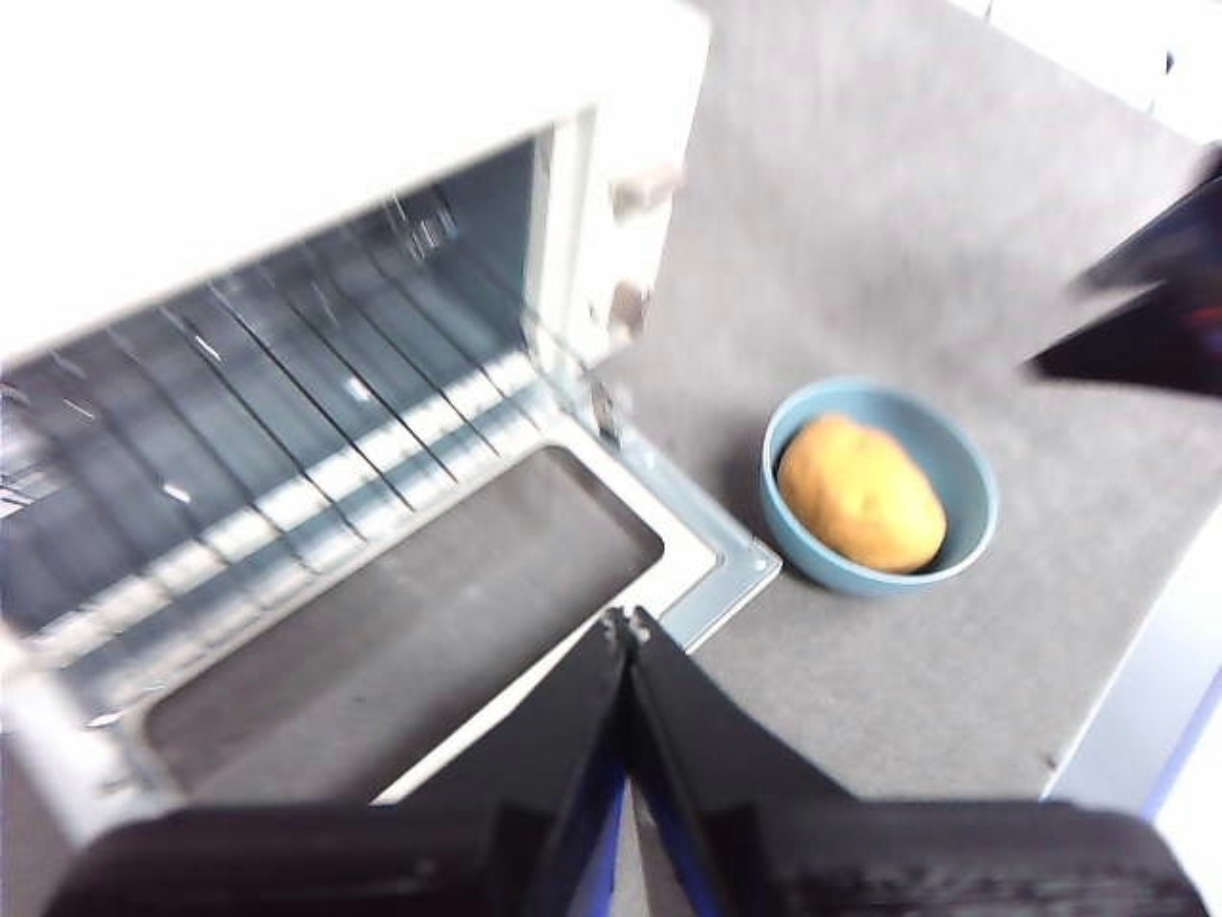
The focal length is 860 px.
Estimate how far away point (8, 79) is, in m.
0.295
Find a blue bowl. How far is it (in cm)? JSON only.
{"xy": [951, 463], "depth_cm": 46.8}
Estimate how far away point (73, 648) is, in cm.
34.5
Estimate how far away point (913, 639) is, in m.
0.457
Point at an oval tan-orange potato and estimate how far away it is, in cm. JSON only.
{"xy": [850, 482], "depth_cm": 43.3}
